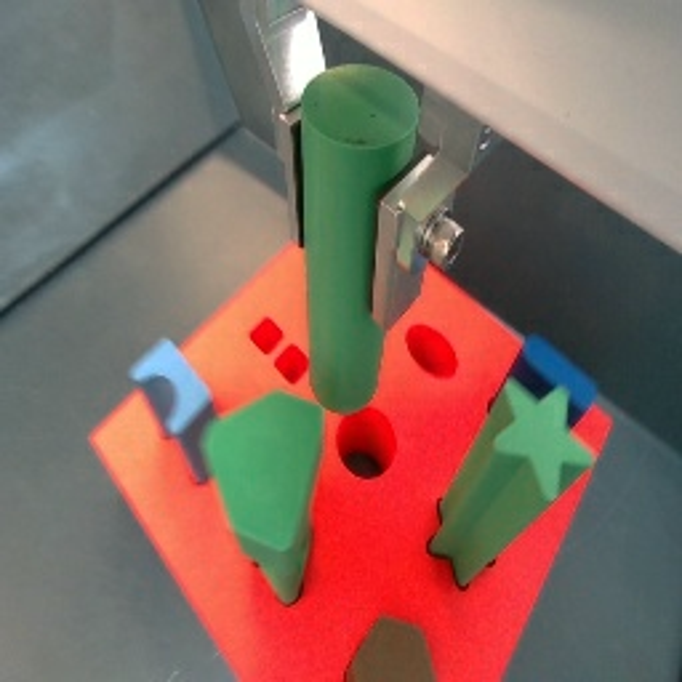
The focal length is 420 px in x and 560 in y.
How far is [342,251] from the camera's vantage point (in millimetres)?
131

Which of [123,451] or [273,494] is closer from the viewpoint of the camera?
[273,494]

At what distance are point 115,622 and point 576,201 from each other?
36.4 centimetres

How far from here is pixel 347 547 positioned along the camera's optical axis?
8.84 inches

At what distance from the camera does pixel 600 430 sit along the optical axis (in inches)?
10.25

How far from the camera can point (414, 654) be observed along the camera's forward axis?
0.522 feet

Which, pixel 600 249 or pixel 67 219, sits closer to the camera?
pixel 600 249

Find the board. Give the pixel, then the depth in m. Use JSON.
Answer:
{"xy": [238, 376], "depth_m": 0.268}

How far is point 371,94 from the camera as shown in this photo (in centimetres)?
11.7

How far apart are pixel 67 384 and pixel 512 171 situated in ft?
1.177

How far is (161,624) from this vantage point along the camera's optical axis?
0.250 meters

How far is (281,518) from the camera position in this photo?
13.0 centimetres

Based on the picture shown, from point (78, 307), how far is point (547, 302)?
38.7cm

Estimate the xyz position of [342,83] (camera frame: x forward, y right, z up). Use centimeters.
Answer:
(11.9, 0.3, 5.6)

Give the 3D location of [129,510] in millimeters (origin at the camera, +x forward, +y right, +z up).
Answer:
(278, -138, -86)

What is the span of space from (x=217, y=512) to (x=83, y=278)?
0.234m

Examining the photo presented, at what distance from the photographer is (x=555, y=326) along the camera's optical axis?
33.2 cm

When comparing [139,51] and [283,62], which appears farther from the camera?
[139,51]
